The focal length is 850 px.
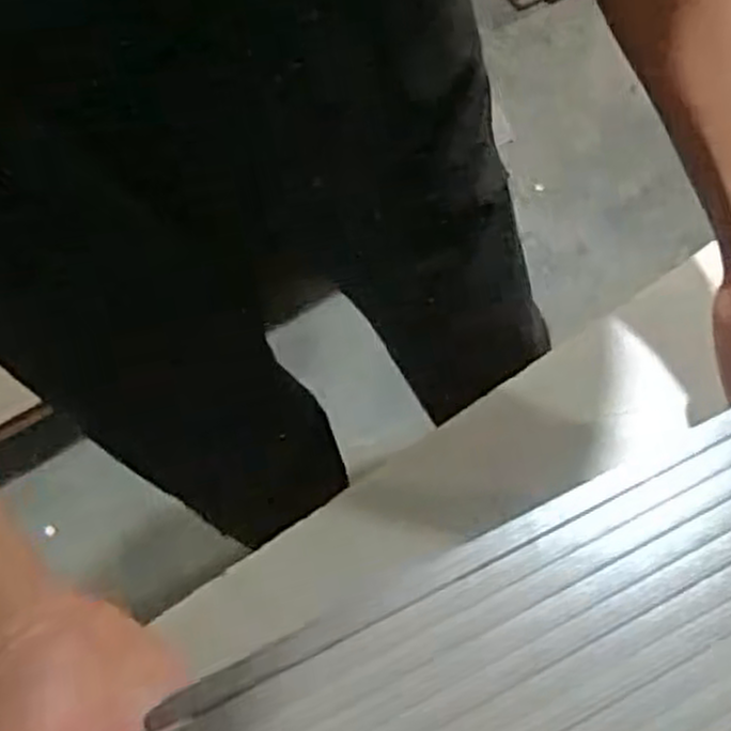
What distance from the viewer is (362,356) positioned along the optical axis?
141.5 cm

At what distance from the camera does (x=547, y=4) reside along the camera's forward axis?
1.675 meters

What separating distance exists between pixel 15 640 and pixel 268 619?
164mm

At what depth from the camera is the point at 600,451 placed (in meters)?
0.507

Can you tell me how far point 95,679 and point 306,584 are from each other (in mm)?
151

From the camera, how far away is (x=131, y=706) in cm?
40.0

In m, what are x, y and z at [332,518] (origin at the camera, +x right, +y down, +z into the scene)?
(-0.015, 0.092, 0.531)

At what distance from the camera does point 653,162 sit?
160.8 centimetres

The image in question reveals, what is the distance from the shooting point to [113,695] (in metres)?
0.395

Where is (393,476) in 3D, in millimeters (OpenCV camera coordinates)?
(21, 68, 540)

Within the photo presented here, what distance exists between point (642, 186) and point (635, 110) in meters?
0.172

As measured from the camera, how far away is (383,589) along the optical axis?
0.519 m

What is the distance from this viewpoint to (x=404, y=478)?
1.763 feet

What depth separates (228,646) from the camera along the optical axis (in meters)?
0.503

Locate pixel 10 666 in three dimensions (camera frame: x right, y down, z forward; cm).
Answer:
(-13.5, 11.7, 37.1)

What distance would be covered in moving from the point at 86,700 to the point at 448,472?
234 millimetres
